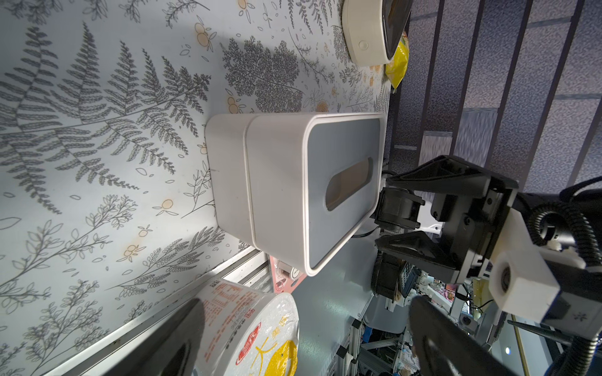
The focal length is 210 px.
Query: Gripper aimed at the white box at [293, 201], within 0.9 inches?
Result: Yes
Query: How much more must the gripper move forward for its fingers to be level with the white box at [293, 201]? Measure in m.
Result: 0.070
